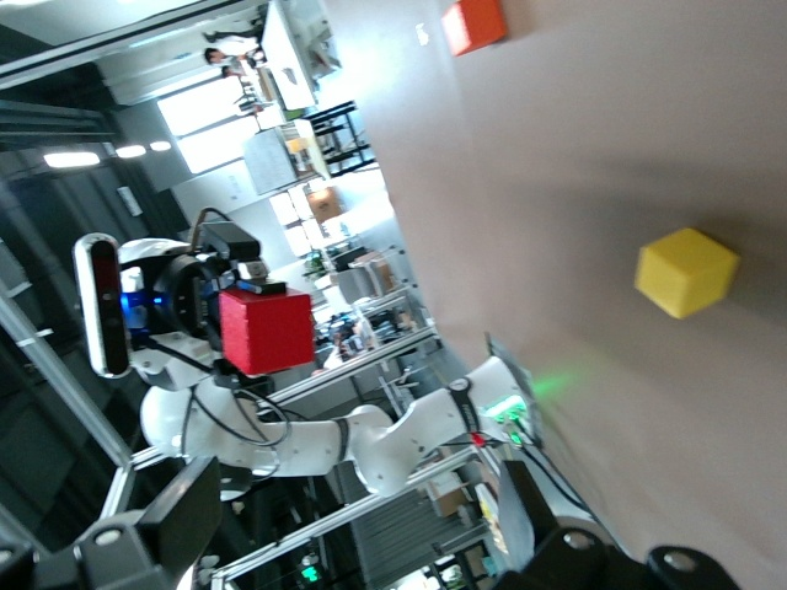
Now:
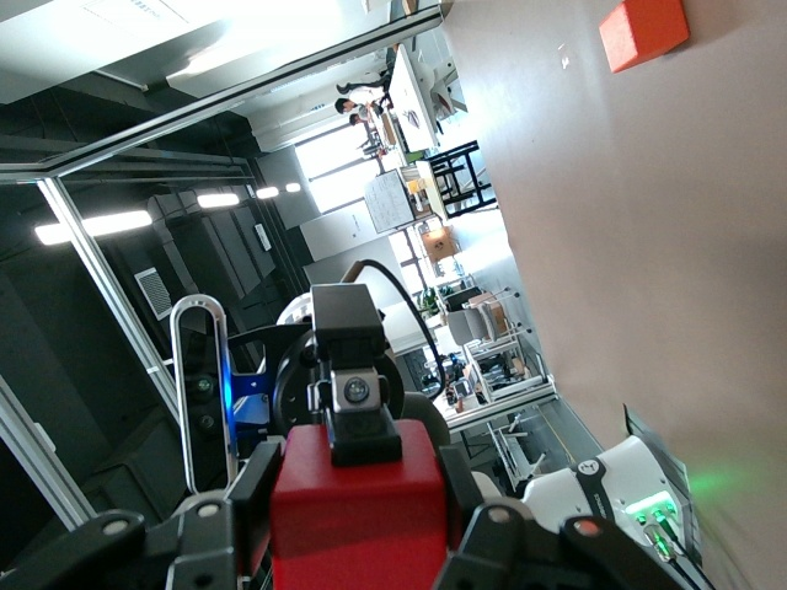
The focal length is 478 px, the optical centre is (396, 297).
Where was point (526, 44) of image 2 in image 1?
[392, 18]
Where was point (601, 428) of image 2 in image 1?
[471, 356]
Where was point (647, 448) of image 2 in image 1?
[503, 363]
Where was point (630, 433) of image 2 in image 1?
[491, 355]
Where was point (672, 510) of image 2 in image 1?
[522, 410]
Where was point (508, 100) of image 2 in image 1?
[380, 66]
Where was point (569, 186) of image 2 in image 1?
[434, 147]
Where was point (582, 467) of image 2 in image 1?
[454, 385]
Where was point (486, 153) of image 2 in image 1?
[363, 114]
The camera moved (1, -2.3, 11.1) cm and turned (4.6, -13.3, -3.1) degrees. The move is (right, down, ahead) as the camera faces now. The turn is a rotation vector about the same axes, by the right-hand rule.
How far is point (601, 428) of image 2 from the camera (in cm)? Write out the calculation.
In image 1: (471, 356)
Lens distortion: small
With the camera's turn undone = (471, 356) rotated by (-4.6, 13.3, 3.1) degrees = (588, 408)
Parallax in y = 408 - 428 = -20 px
Pixels from centre = 408 - 297 = 111 px
Depth = (focal length * move down - pixels from centre * move ahead) / parallax = (478 * (-2.3) - 111 * 11.1) / (-20) = (-1099.4 - 1232.1) / (-20) = -2331.5 / (-20) = 116.6 cm
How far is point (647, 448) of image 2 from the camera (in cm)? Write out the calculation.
In image 1: (503, 363)
Lens distortion: small
With the camera's turn undone = (503, 363) rotated by (-4.6, 13.3, 3.1) degrees = (626, 420)
Parallax in y = 420 - 448 = -28 px
Pixels from centre = 420 - 297 = 123 px
Depth = (focal length * move down - pixels from centre * move ahead) / parallax = (478 * (-2.3) - 123 * 11.1) / (-28) = (-1099.4 - 1365.3) / (-28) = -2464.7 / (-28) = 88.0 cm
